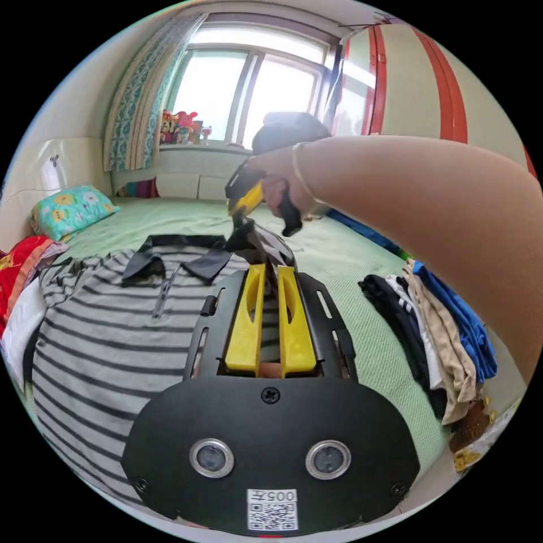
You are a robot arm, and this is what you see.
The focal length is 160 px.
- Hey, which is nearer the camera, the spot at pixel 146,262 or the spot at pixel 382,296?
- The spot at pixel 146,262
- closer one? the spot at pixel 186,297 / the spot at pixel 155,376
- The spot at pixel 155,376
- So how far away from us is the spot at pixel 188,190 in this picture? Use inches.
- 46.7 inches
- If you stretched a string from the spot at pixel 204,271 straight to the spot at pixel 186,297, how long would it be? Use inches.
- 3.5 inches
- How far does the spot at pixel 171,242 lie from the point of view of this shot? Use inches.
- 16.0 inches
